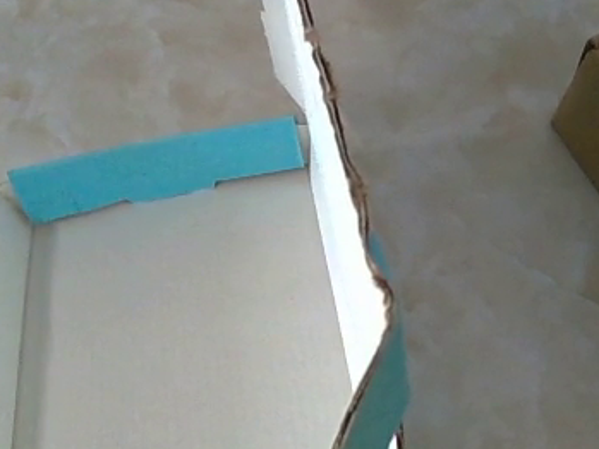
<question>Pixel (x=376, y=168) — depth?
[A] 25.5 in [B] 12.6 in</question>
<answer>[B] 12.6 in</answer>
<question>Pixel (x=18, y=345) — depth?
[A] 7.0 in [B] 19.8 in [C] 11.8 in</question>
<answer>[C] 11.8 in</answer>
<question>Pixel (x=158, y=127) — depth?
[A] 1.7 in [B] 13.6 in [C] 3.4 in [D] 6.8 in</question>
<answer>[B] 13.6 in</answer>
<question>Pixel (x=79, y=12) — depth?
[A] 15.4 in [B] 62.0 in [C] 30.9 in</question>
<answer>[A] 15.4 in</answer>
<question>Pixel (x=210, y=125) — depth?
[A] 21.0 in [B] 13.5 in</question>
<answer>[B] 13.5 in</answer>
<question>Pixel (x=453, y=309) — depth?
[A] 11.0 in [B] 21.5 in</question>
<answer>[A] 11.0 in</answer>
